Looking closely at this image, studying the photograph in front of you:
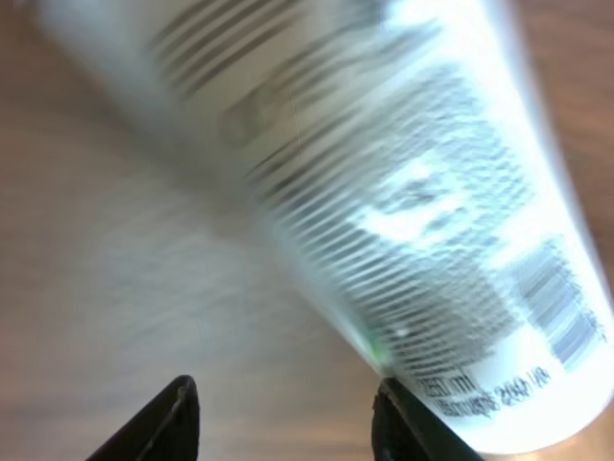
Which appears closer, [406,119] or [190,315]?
[406,119]

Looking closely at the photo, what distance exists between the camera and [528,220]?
11.2 centimetres

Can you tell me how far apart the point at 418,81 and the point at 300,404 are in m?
0.106

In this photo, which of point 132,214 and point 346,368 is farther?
point 346,368

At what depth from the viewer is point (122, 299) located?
0.127 metres

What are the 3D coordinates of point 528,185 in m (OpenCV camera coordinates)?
(0.051, -0.010, 0.110)

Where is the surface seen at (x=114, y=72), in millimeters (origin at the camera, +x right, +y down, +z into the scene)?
(-42, -35, 100)

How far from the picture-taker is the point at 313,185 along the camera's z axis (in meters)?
0.108

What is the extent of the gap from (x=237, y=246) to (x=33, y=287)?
5.7cm

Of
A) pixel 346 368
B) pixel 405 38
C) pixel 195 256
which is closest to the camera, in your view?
pixel 405 38

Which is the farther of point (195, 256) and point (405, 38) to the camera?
point (195, 256)

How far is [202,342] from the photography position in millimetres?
136

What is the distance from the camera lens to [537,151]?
11.2cm

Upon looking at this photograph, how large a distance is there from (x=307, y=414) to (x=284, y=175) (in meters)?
0.087

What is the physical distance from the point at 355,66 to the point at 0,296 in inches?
4.36

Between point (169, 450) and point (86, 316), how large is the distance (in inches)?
2.71

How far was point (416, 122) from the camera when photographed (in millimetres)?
102

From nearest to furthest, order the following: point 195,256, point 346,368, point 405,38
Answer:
point 405,38
point 195,256
point 346,368

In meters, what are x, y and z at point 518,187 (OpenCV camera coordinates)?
(0.049, -0.010, 0.109)

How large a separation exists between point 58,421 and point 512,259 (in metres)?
0.144

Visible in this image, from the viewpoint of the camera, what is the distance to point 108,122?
105mm

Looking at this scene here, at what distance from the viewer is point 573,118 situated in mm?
115

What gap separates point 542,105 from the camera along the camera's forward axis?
11.3 centimetres
